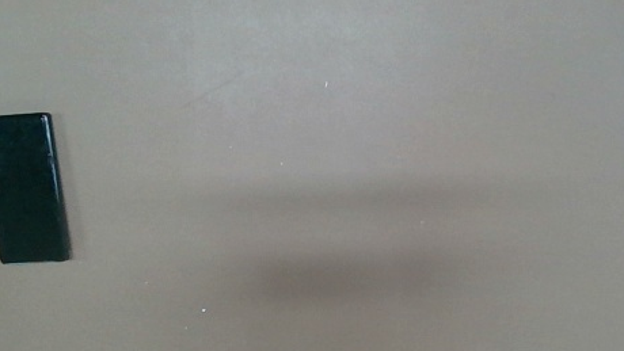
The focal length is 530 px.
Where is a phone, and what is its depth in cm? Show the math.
Pixel: (19, 152)
Edge pixels: (13, 115), (36, 261)
Size in the image = √((36 - 13)² + (261 - 115)²) = 148 px
Actual size ≈ 15.5 cm
Depth = focal length · actual size / size in the image = 530 · 15.5 / 148 = 55.5 cm
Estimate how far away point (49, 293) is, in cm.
57.0
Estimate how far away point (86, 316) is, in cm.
57.5
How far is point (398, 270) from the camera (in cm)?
57.0
